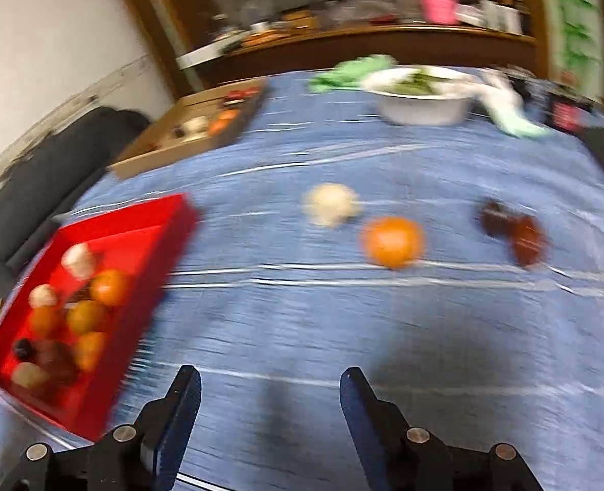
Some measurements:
Point to a pale fruit, then give the depth in inches.
<332, 203>, 9.1 inches

At which pixel can you see a green cloth, and how far away, in inches?
<350, 71>, 20.3 inches

